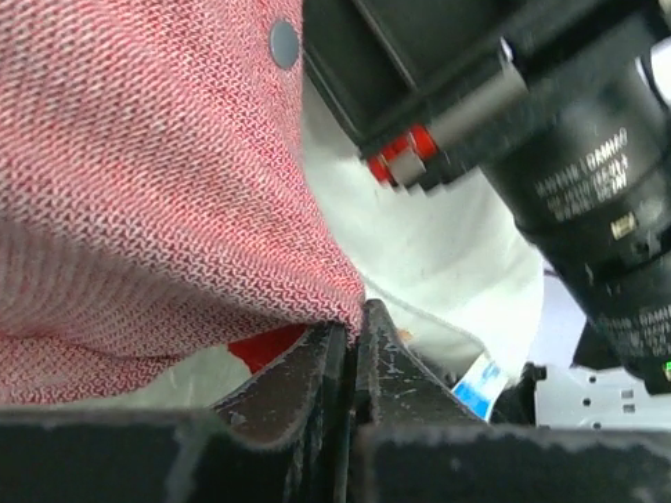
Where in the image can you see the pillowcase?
[33, 137]

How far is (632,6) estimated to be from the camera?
145mm

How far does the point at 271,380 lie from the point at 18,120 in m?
0.057

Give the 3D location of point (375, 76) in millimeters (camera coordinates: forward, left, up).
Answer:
(180, -13, 53)

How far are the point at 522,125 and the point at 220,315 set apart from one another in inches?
3.63

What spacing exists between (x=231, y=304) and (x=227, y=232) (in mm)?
14

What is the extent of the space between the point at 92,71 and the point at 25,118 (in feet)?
0.041

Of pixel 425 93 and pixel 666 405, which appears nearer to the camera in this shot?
pixel 425 93

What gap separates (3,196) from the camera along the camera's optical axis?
0.096m

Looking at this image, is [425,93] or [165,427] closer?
[165,427]

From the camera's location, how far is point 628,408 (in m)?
0.423

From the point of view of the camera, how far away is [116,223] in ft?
0.345

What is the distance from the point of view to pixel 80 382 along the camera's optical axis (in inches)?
5.43

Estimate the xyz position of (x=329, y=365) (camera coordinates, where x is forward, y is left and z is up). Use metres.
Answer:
(0.100, 0.001, -0.019)

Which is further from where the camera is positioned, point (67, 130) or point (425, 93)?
point (425, 93)

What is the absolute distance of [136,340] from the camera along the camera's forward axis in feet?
0.435

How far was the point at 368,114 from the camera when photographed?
0.182 meters

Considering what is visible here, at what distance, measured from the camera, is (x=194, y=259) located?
0.112 m
